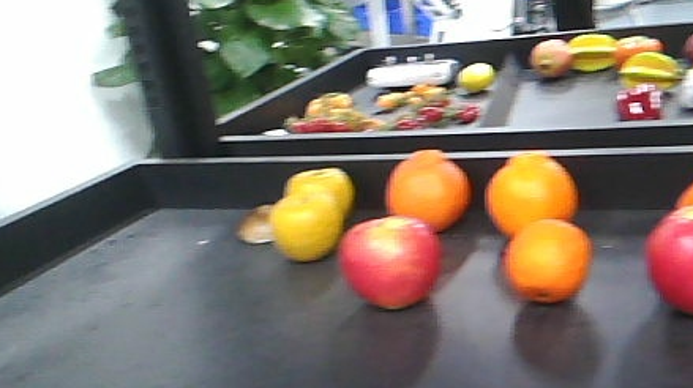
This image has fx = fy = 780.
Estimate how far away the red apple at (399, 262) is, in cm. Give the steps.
Physical span ~ 9.7 cm
Opposite edges: (340, 262), (441, 262)
Span in the image = 441 - 340 = 101 px
Distance = focal length * physical span / span in the image = 780 * 9.7 / 101 = 74.9 cm
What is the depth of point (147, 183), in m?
1.144
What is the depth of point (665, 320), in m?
0.678
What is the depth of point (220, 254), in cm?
95.9
